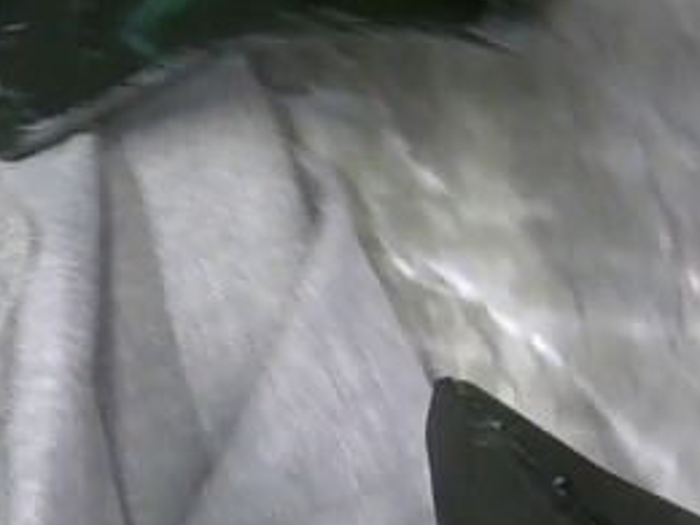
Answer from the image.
(1) Q: distance between the spot at column 305, row 262 and the spot at column 146, row 383? I need it in mm.
Solution: ~46 mm.
(2) I want to know how far the spot at column 230, row 79 is from the spot at column 515, row 71. I need it in mm.
Solution: ~64 mm.
(3) What's the z-distance of the spot at column 372, row 523 from the camera? I need it in mm.
Solution: ~251 mm.
(4) Quick one: depth of the spot at column 230, row 79? I need it in mm.
Solution: ~236 mm.
(5) I'd like to know the distance between the spot at column 329, row 523 and the spot at column 380, row 200. I need it in mm.
Solution: ~77 mm.
(6) Depth reading at the spot at column 515, row 71? I need it in mm.
Solution: ~244 mm.
(7) Looking at this photo, what's the depth of the spot at column 146, row 383? I need it in mm.
Solution: ~243 mm.
(8) What's the depth of the spot at column 329, row 523 in this frame? I need it in mm.
Solution: ~250 mm.
